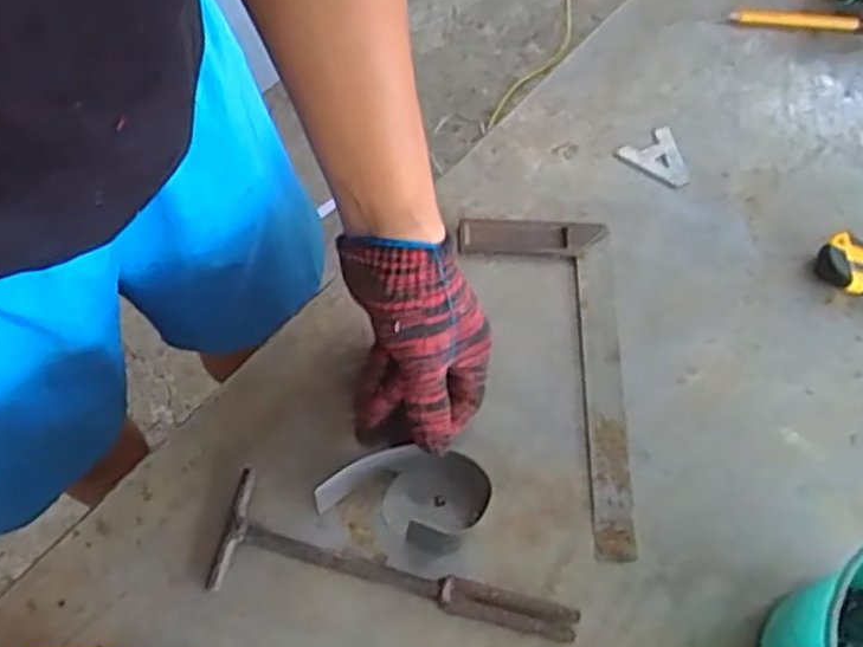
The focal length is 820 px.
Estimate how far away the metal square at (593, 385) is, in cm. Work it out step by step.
Opposite edges: (557, 221), (598, 558)
Real size parallel to the image plane ~ 23.6 cm
Size in the image = sqrt((598 - 557)**2 + (558 - 221)**2) = 339 px
Distance from the camera = focal length * real size / size in the image = 820 * 23.6 / 339 = 57.1 cm
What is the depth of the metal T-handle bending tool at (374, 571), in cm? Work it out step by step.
Opposite edges: (224, 528), (572, 642)
Real size parallel to the image plane ~ 22.8 cm
Size in the image = sqrt((572 - 224)**2 + (642 - 528)**2) = 366 px
Distance from the camera = focal length * real size / size in the image = 820 * 22.8 / 366 = 51.1 cm
